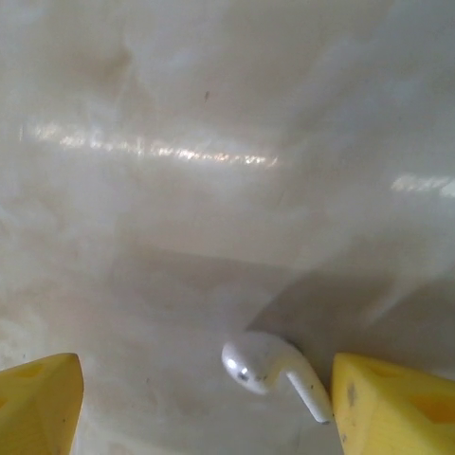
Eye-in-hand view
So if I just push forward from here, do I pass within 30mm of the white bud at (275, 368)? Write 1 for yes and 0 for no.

1

